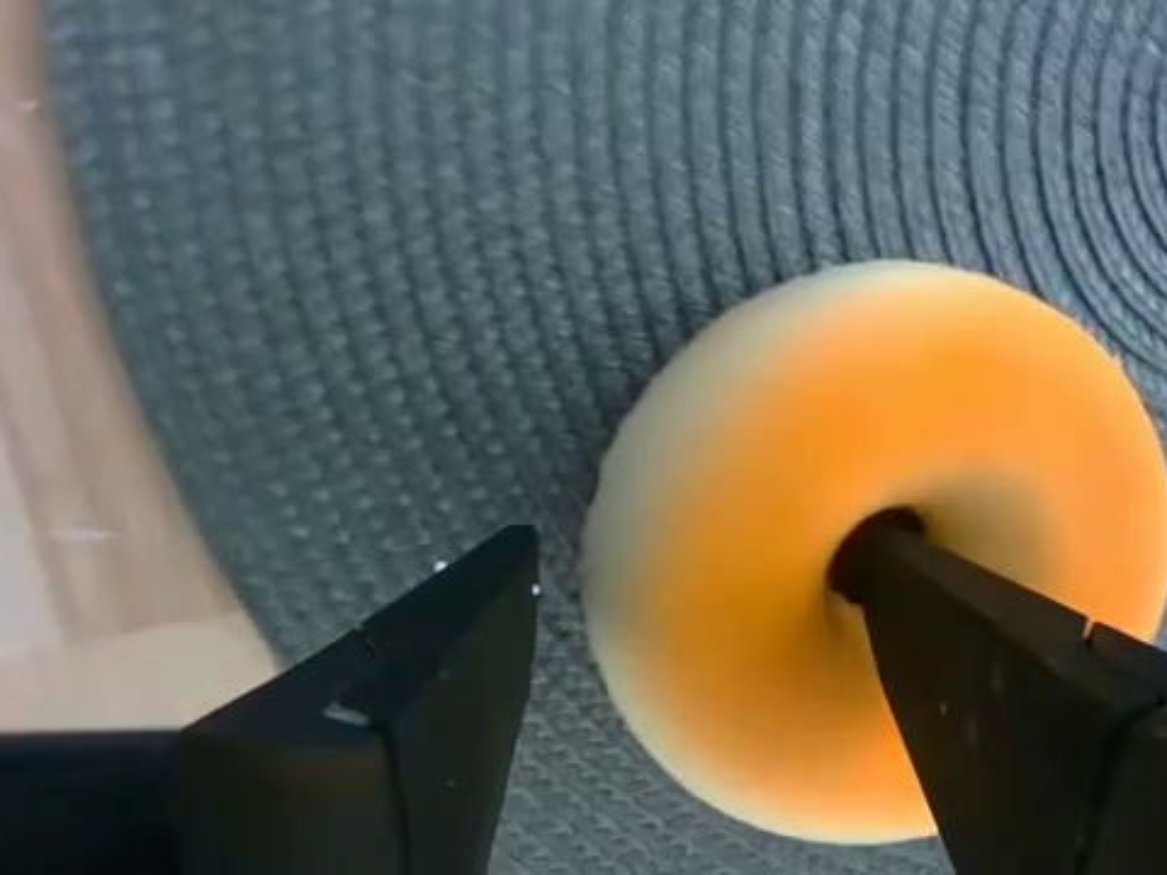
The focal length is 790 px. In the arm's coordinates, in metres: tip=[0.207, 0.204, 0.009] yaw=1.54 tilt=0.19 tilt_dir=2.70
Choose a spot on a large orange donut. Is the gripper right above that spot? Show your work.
Large orange donut: pixel (779, 535)
Where the gripper would land: (715, 570)
Gap right in the picture ≈ 0.007 m
Gap up in the picture ≈ 0.008 m
Picture right, in the arm's axes = (cos(yaw), sin(yaw)) = (cos(1.54), sin(1.54)) = (0.031, 1.000)
Picture up, in the arm's axes = (-sin(yaw), cos(yaw)) = (-1.000, 0.031)
Move = gap right * picture right + gap up * picture up = 0.007 * (0.031, 1.000) + 0.008 * (-1.000, 0.031) = (-0.008, 0.007) m
New position = tip + move = (0.207, 0.204) + (-0.008, 0.007) = (0.199, 0.211) m
Length of the move = sqrt((-0.008)^2 + 0.007^2) = 0.011 m
Lined up (within 0.02 m)? 0.011 < 0.02, so yes
